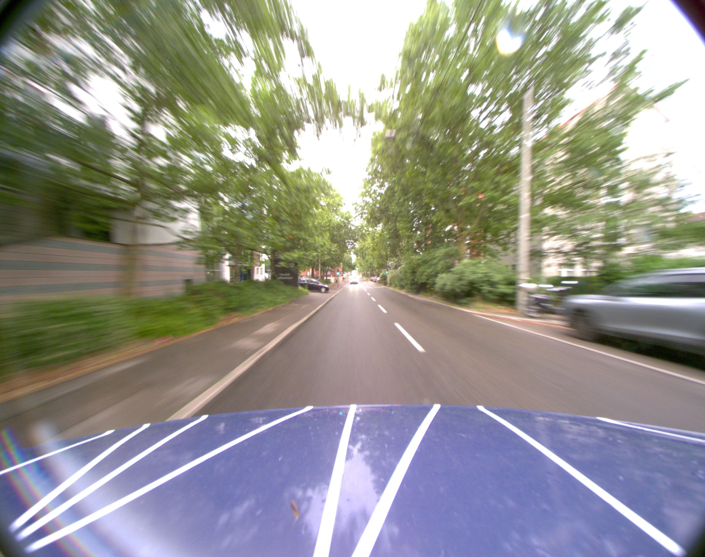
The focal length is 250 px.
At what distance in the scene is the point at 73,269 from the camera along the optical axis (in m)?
9.16

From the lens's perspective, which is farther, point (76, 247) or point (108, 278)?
point (108, 278)

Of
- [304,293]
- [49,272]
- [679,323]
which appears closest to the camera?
[679,323]

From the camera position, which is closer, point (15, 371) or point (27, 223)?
point (15, 371)

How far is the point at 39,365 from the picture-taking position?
3.70m

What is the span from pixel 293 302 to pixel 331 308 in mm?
3432

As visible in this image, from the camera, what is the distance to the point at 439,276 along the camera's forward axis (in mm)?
15790

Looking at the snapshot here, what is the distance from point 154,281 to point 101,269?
219cm

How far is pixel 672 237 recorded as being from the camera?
1296cm

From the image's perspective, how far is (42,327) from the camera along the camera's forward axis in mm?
3699

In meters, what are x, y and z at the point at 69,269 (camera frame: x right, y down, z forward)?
(-10.34, -0.43, 9.00)

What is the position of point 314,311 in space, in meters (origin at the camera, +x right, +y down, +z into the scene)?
(-1.99, 1.53, 12.57)

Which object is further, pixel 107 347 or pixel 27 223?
pixel 27 223

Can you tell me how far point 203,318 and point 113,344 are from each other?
288cm

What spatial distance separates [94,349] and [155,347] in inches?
61.7

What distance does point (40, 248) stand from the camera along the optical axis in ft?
26.4

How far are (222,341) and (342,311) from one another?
22.2 feet

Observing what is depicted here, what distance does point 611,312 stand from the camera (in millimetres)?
5160

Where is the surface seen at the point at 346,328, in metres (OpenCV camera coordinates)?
(-0.24, 1.59, 8.39)

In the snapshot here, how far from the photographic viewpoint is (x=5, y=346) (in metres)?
3.34

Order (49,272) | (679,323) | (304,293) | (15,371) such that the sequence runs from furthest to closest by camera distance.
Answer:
(304,293) → (49,272) → (679,323) → (15,371)

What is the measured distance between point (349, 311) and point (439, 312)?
440 cm

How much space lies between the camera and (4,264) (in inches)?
280
